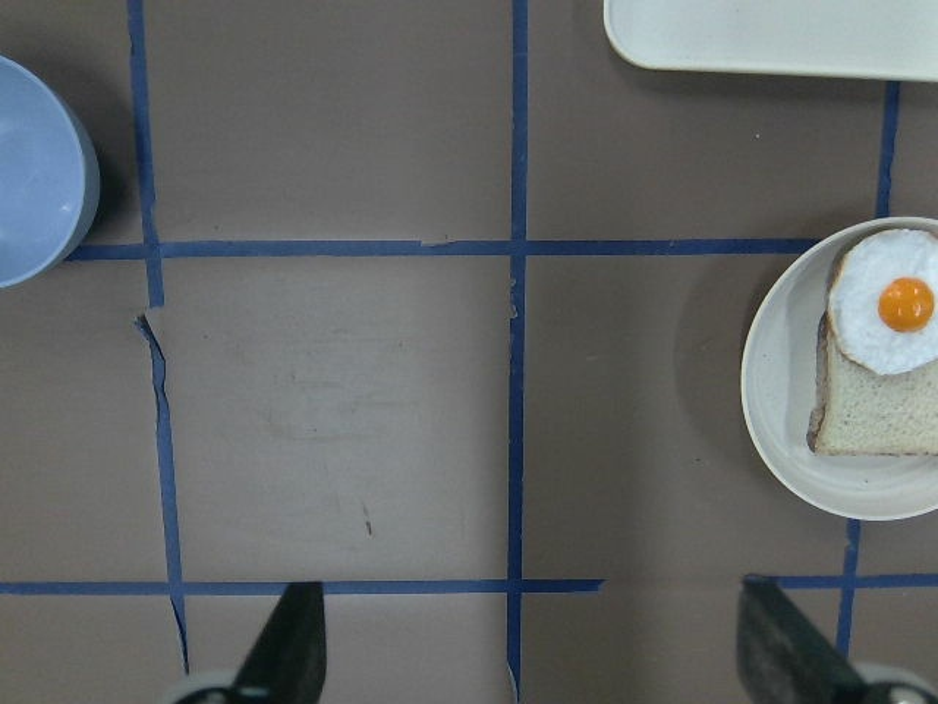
For the fingers to line up with the plate at (855, 487), the hand should shift 248 mm right.
The camera is separated from the plate at (855, 487) by 466 mm.
